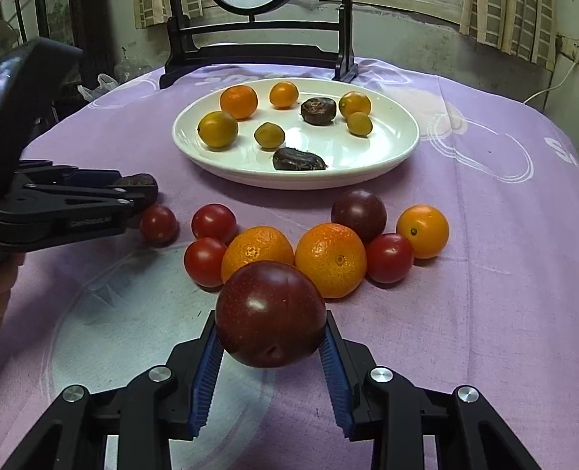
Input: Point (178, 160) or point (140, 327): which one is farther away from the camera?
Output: point (178, 160)
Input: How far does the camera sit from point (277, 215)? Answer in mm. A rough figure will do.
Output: 229
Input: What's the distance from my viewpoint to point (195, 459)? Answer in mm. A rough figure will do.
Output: 109
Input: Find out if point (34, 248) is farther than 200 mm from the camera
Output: No
